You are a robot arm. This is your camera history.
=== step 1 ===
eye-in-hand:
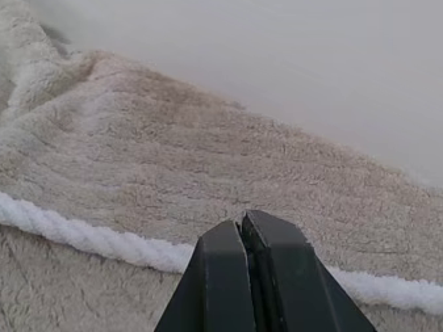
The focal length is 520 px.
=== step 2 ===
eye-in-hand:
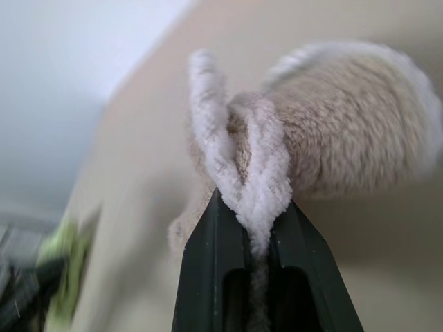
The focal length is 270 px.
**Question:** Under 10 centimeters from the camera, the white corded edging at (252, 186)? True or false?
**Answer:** True.

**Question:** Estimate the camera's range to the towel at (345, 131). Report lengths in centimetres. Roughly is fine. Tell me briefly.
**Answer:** Roughly 8 centimeters.

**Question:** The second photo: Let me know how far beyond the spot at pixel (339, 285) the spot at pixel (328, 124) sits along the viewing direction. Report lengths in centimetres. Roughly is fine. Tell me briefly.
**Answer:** The spot at pixel (328, 124) is 2 centimeters farther back.

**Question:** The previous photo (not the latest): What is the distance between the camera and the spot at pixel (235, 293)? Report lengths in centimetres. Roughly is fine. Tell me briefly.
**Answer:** Depth: 7 centimeters.

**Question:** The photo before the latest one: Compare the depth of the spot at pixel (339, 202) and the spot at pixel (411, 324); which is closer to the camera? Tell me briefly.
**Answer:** Going with the spot at pixel (411, 324).

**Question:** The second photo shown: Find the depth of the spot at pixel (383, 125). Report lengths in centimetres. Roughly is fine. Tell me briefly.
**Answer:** 8 centimeters from the camera.

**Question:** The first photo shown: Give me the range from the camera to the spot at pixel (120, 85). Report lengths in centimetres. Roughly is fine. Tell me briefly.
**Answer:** 21 centimeters.

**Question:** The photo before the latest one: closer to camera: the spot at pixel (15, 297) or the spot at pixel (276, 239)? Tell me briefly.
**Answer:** Should be the spot at pixel (276, 239).

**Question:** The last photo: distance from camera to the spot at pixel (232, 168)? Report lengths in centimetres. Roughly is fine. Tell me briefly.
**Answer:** Approximately 7 centimeters.

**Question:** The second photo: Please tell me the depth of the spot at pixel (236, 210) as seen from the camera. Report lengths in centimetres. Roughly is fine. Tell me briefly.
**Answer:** 7 centimeters, roughly.

